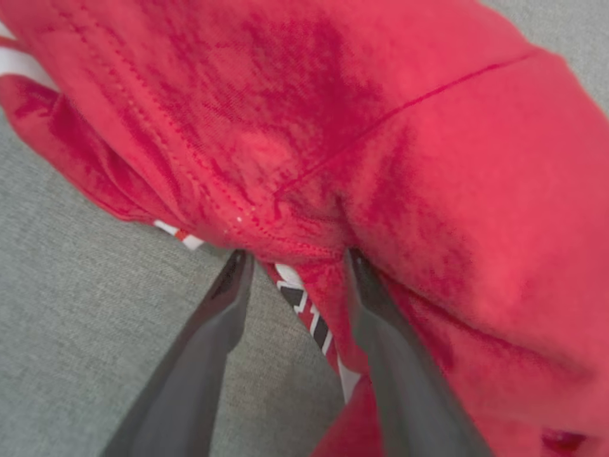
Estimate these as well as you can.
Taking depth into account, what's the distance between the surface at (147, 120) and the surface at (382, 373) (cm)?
~8.9 centimetres
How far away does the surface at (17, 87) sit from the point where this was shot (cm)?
It's roughly 8.3 centimetres from the lens.
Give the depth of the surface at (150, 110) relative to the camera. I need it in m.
Around 0.083 metres.
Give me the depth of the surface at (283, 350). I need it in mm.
It's about 127 millimetres away.
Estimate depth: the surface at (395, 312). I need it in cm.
Roughly 8.2 centimetres.
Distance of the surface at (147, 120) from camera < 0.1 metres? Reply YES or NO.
YES
